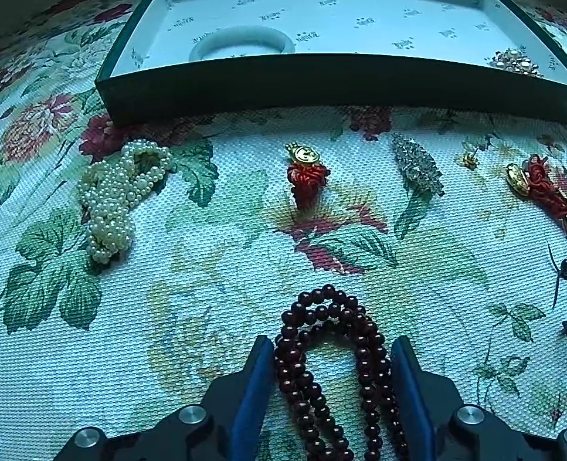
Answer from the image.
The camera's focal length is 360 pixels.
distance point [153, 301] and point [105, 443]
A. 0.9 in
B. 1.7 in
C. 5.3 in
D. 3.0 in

D. 3.0 in

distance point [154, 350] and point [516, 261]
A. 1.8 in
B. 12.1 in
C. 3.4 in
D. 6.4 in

D. 6.4 in

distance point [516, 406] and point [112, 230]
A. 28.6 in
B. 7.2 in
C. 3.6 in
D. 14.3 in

B. 7.2 in

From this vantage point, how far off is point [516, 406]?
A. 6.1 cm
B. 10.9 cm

B. 10.9 cm

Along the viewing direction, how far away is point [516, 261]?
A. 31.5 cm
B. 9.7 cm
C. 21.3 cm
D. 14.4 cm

D. 14.4 cm

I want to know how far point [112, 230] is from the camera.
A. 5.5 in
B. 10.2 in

A. 5.5 in

